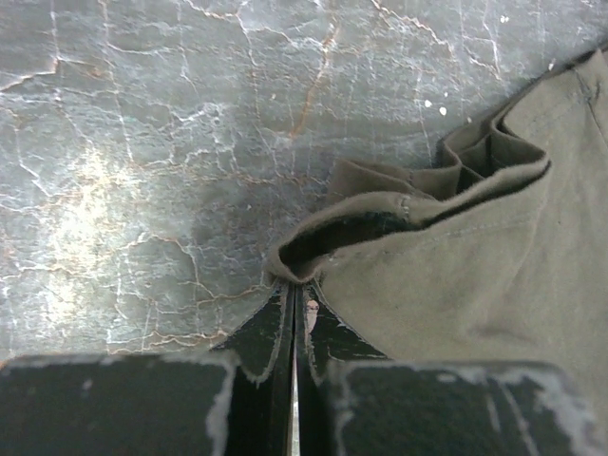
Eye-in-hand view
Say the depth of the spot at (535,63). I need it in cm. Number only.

17.1

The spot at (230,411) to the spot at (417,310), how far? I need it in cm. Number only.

14.4

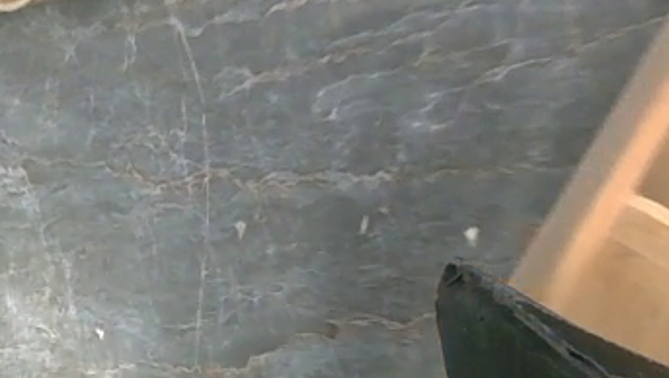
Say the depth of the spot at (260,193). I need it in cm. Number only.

27.4

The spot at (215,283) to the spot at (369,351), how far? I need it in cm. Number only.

5.3

